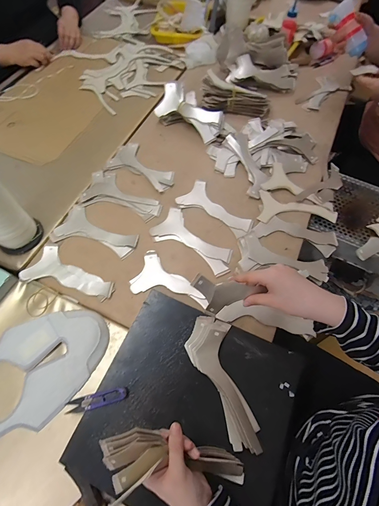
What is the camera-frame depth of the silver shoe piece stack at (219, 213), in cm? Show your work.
Opposite edges: (184, 194), (250, 230)
Real size across the view ≈ 17.8 cm
Size in the image = √((250 - 184)² + (230 - 194)²) = 75 px
Focal length ≈ 260 px
Distance = focal length · real size / size in the image = 260 · 17.8 / 75 = 61.7 cm
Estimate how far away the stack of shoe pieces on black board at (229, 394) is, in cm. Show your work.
Opposite edges: (201, 316), (240, 452)
Real size across the view ≈ 23.5 cm
Size in the image = √((240 - 201)² + (452 - 316)²) = 141 px
Distance = focal length · real size / size in the image = 260 · 23.5 / 141 = 43.3 cm
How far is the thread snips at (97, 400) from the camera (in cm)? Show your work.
Opposite edges: (67, 404), (128, 389)
Real size across the view ≈ 10.2 cm
Size in the image = √((128 - 67)² + (404 - 389)²) = 63 px
Distance = focal length · real size / size in the image = 260 · 10.2 / 63 = 42.1 cm
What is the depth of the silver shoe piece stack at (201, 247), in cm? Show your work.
Opposite edges: (163, 220), (228, 271)
Real size across the view ≈ 18.5 cm
Size in the image = √((228 - 163)² + (271 - 220)²) = 83 px
Distance = focal length · real size / size in the image = 260 · 18.5 / 83 = 58.0 cm
